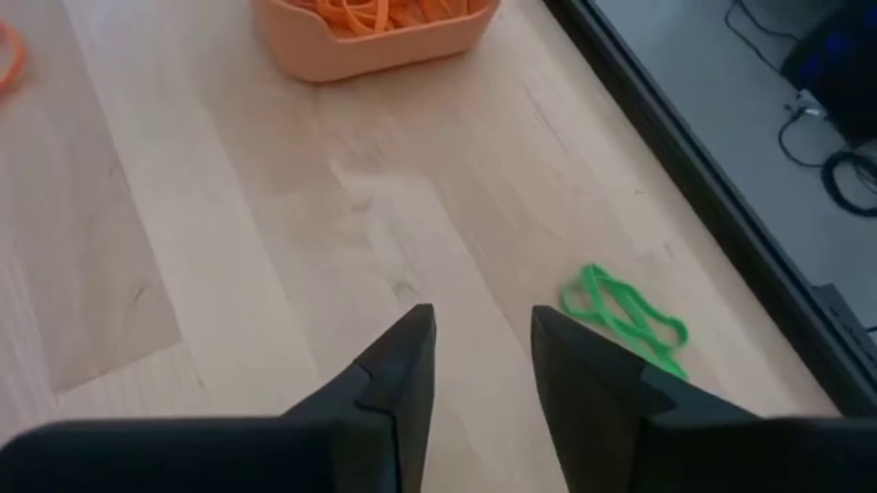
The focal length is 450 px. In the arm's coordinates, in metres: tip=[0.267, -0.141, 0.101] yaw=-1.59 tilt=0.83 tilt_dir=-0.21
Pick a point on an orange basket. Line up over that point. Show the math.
Orange basket: at (321, 56)
Spot straight below the gripper: (415, 388)
Error right in the picture ≈ -0.061 m
Error up in the picture ≈ 0.162 m
Picture right, in the arm's axes = (cos(yaw), sin(yaw)) = (cos(-1.59), sin(-1.59)) = (-0.019, -1.000)
Picture up, in the arm's axes = (-sin(yaw), cos(yaw)) = (1.000, -0.019)
Move = error right * picture right + error up * picture up = -0.061 * (-0.019, -1.000) + 0.162 * (1.000, -0.019) = (0.163, 0.058) m
Goal = tip + move = (0.267, -0.141) + (0.163, 0.058) = (0.430, -0.083) m
Distance to move = sqrt(0.163^2 + 0.058^2) = 0.173 m
Lined up before the move (within 0.02 m)? 0.173 >= 0.02, so no
